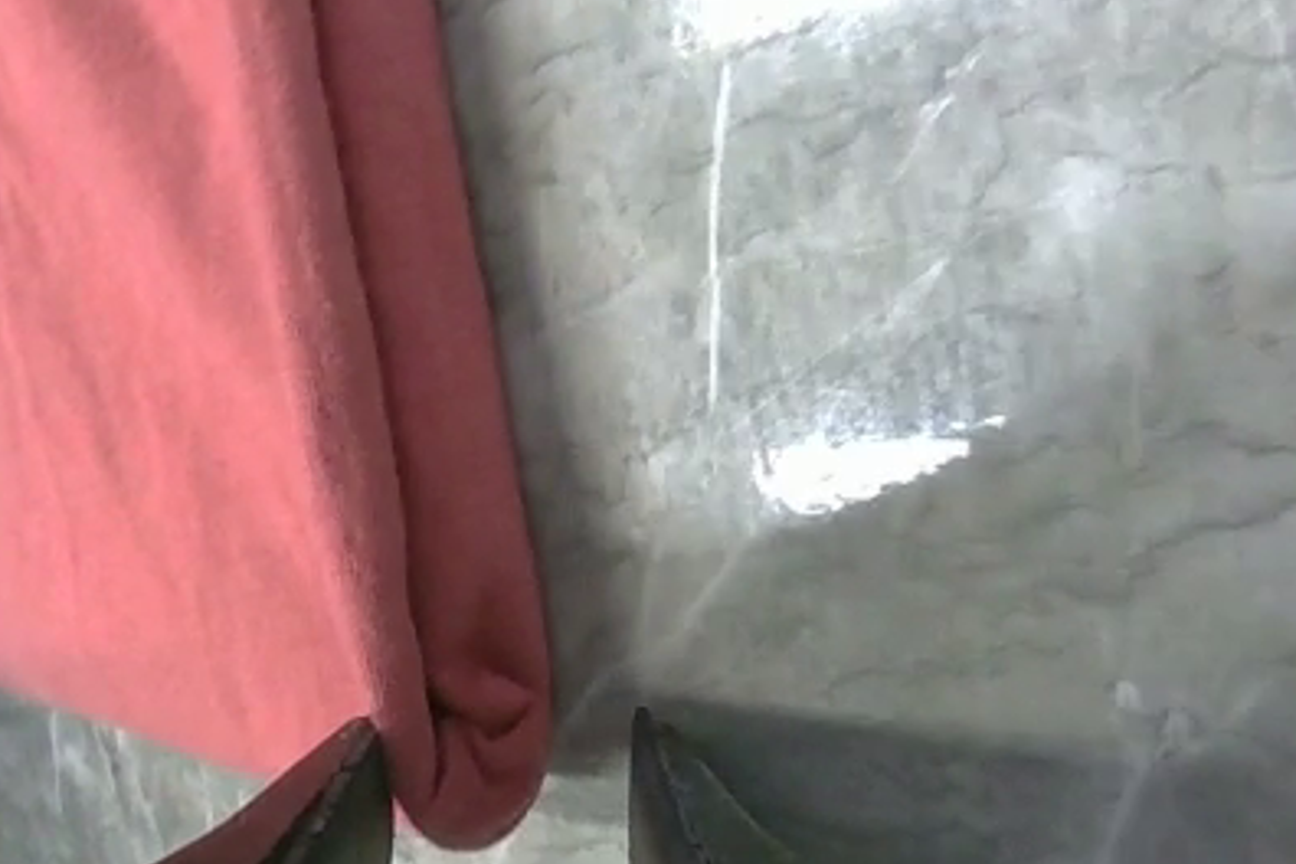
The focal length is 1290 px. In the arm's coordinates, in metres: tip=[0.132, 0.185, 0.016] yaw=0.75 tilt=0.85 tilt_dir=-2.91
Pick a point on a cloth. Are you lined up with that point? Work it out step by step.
Cloth: pixel (63, 103)
Going straight down, the gripper lands at: (541, 735)
Error right in the picture: about -0.091 m
Error up in the picture: about 0.064 m
Picture right, in the arm's axes = (cos(yaw), sin(yaw)) = (cos(0.75), sin(0.75)) = (0.732, 0.682)
Picture up, in the arm's axes = (-sin(yaw), cos(yaw)) = (-0.682, 0.732)
Move = error right * picture right + error up * picture up = -0.091 * (0.732, 0.682) + 0.064 * (-0.682, 0.732) = (-0.110, -0.015) m
Target = tip + move = (0.132, 0.185) + (-0.110, -0.015) = (0.022, 0.170) m
Length of the move = sqrt((-0.110)^2 + (-0.015)^2) = 0.111 m
Lined up (within 0.02 m)? 0.111 >= 0.02, so no
